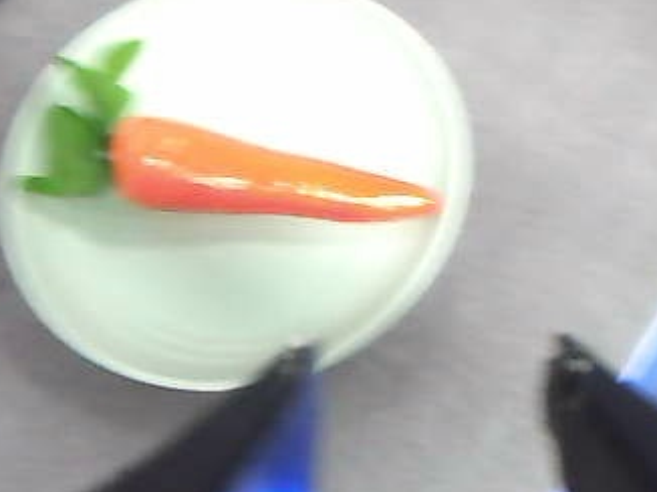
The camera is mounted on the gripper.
Would the green plate at (x=210, y=301) remain out of reach after the fingertips travel 20 cm straight toward it? Answer: Yes.
In the frame, are the jaws right or left of the carrot at (x=271, y=172)? Answer: right
On screen, is the carrot at (x=271, y=172) positioned down or up compared with the green plate at (x=210, y=301)? Answer: up
